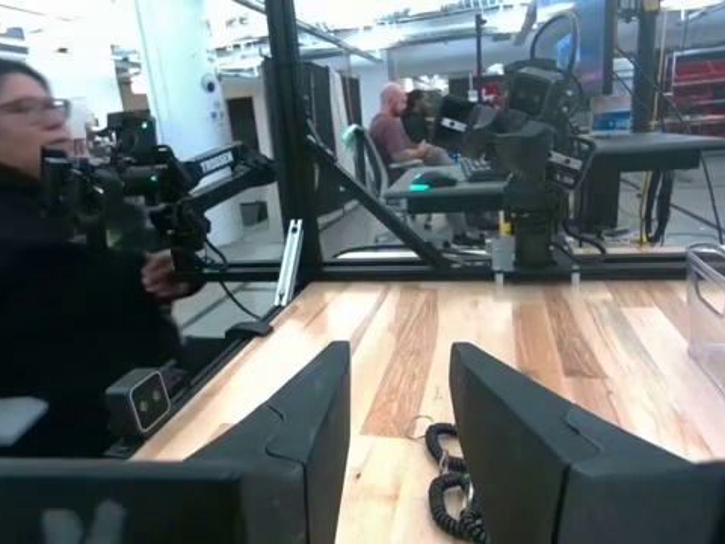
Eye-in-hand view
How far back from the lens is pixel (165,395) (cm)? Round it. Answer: Roughly 45 cm from the viewpoint.
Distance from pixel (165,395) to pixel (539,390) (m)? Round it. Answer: I'd say 0.43 m.
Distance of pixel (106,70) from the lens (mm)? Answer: Somewhere near 3921 mm.
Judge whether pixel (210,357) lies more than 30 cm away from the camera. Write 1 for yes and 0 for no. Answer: 1
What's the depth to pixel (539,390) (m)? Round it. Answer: Depth: 0.08 m.
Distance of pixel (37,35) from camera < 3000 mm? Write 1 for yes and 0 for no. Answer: 0
